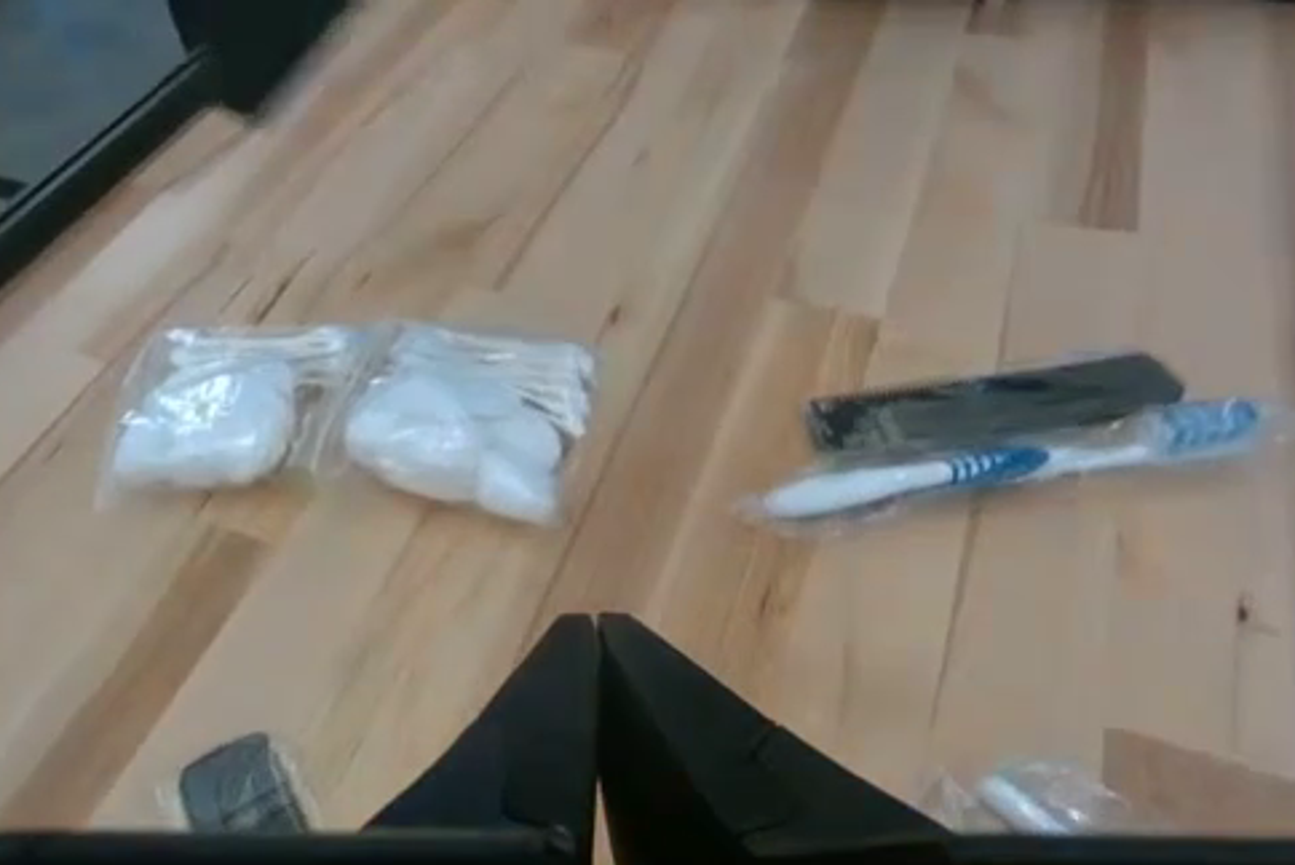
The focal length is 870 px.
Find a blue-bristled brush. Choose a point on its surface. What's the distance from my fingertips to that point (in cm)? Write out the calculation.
Where the fingertips would meet: at (608, 642), depth ~ 11.0 cm
Blue-bristled brush: at (1197, 429), depth ~ 27.7 cm
Ahead = object depth - fingertip depth = 27.7 - 11.0 = 16.7 cm
Right of the fingertips ~ 20.6 cm
Down from the fingertips ~ -3.9 cm
Distance = sqrt(ahead**2 + right**2 + down**2) = sqrt(16.7**2 + 20.6**2 + (-3.9)**2) = 26.8 cm
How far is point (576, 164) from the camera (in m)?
0.433
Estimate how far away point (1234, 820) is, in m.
0.221
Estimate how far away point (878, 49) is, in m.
0.466
